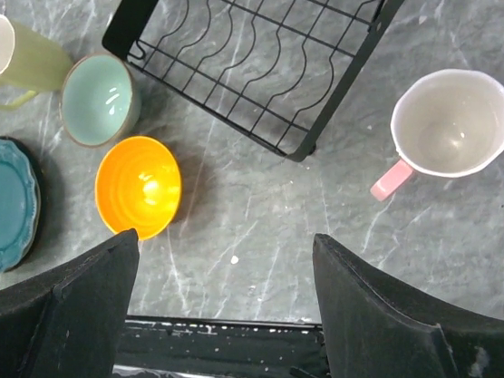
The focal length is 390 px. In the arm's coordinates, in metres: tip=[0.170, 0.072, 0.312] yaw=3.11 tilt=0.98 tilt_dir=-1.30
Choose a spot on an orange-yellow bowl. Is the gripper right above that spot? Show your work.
Orange-yellow bowl: at (139, 173)
Spot straight below the gripper: (350, 220)
Offset right in the image ≈ -0.259 m
Offset up in the image ≈ 0.058 m
Image right, in the arm's axes = (cos(yaw), sin(yaw)) = (cos(3.11), sin(3.11)) = (-1.000, 0.032)
Image up, in the arm's axes = (-sin(yaw), cos(yaw)) = (-0.032, -1.000)
Move = offset right × image right + offset up × image up = -0.259 × (-1.000, 0.032) + 0.058 × (-0.032, -1.000) = (0.257, -0.066) m
New position = tip + move = (0.170, 0.072) + (0.257, -0.066) = (0.427, 0.006) m
Length of the move = √(0.257² + (-0.066)²) = 0.265 m
Lined up (within 0.02 m)? 0.265 ≥ 0.02, so no
